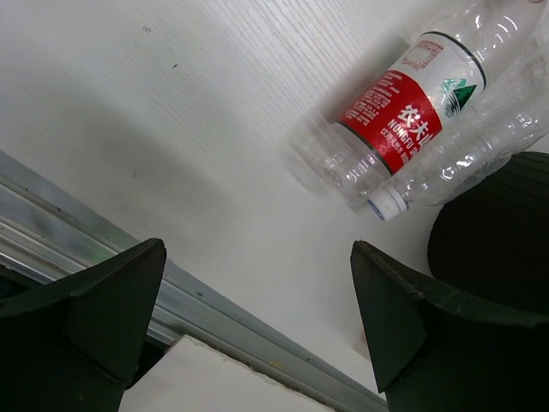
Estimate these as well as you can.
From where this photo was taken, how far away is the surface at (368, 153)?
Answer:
23.8 cm or so.
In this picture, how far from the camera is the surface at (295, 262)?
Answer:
It's roughly 33.8 cm from the lens.
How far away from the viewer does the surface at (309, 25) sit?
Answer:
Roughly 24.7 cm from the viewpoint.
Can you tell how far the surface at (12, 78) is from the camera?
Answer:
The depth is 22.1 cm.
